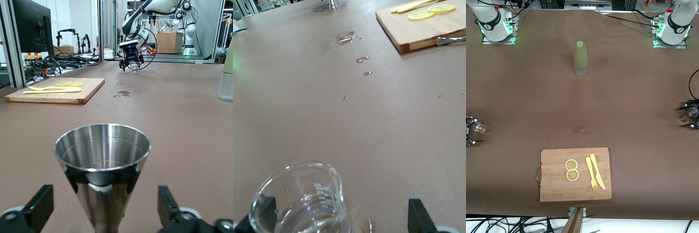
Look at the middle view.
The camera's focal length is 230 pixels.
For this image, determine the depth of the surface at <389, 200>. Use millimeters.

Approx. 169 mm.

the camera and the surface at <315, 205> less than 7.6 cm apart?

No.

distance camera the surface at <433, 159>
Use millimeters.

Approx. 190 mm.

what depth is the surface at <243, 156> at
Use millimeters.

Approx. 267 mm.

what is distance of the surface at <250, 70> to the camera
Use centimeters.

Approx. 55 cm.

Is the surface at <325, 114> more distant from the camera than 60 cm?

No.

